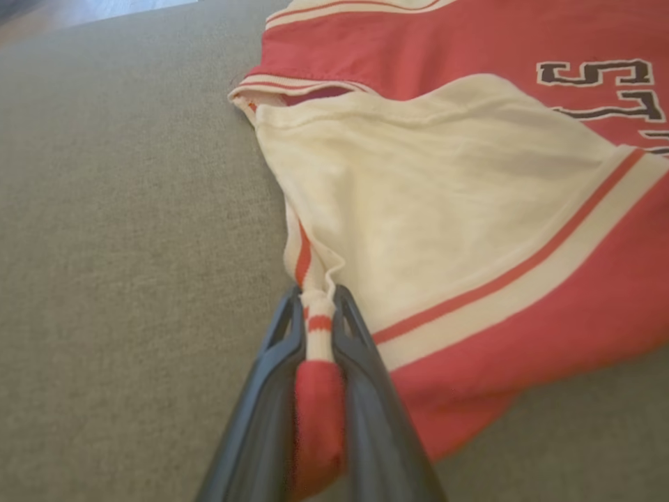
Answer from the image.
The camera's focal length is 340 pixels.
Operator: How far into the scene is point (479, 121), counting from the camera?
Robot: 14.8 centimetres
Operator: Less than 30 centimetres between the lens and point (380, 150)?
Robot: yep
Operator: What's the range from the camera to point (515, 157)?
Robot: 13.7 centimetres
